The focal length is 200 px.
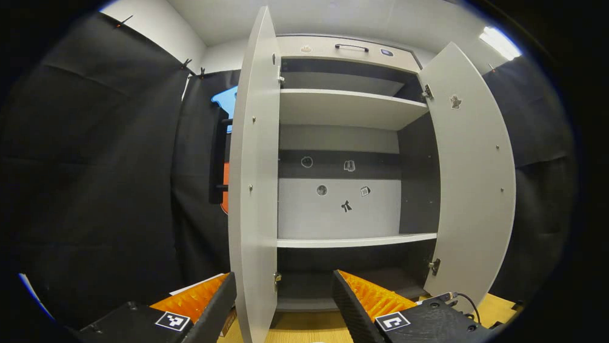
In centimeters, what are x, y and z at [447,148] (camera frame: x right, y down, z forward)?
(37.2, -7.7, 40.0)

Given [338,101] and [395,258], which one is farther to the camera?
[395,258]

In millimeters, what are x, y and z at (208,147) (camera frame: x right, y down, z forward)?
(-459, -140, 851)

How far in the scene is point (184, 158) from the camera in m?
0.80

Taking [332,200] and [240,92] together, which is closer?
[240,92]

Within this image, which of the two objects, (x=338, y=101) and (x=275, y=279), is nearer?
(x=275, y=279)

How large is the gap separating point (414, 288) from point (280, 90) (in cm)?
73.6

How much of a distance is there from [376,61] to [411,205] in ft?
1.82

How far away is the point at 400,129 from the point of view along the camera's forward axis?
0.69m

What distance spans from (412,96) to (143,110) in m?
1.04

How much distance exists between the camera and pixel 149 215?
23.30 inches

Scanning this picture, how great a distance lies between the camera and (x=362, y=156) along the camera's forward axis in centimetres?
71.0

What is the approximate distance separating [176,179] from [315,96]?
0.73 m

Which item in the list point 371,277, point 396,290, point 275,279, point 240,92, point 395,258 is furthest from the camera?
point 395,258

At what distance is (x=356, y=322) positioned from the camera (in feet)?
0.24

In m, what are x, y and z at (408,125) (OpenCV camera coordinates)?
(0.383, -0.201, 0.628)

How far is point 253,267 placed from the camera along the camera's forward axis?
203 mm

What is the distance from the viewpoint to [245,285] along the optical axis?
164mm

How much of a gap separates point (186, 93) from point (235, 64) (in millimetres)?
523

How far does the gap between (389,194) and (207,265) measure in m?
0.91

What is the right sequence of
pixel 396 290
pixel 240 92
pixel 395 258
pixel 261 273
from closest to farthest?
pixel 240 92 → pixel 261 273 → pixel 396 290 → pixel 395 258

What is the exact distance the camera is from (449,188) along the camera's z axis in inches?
15.17

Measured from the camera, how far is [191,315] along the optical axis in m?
0.06
